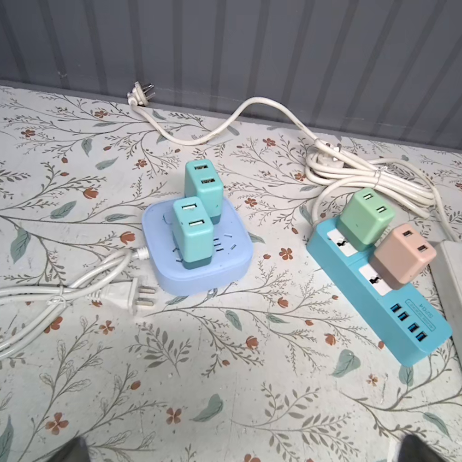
**If a divider is placed between the light-blue cube strip located at 199,281 and the blue strip located at 380,287, on which side of it in the image does the blue strip located at 380,287 end up, left or right?**
Right

**If you stood beside the camera facing the same way as the lens, which side is the blue strip located at 380,287 on, right or left?**
Right

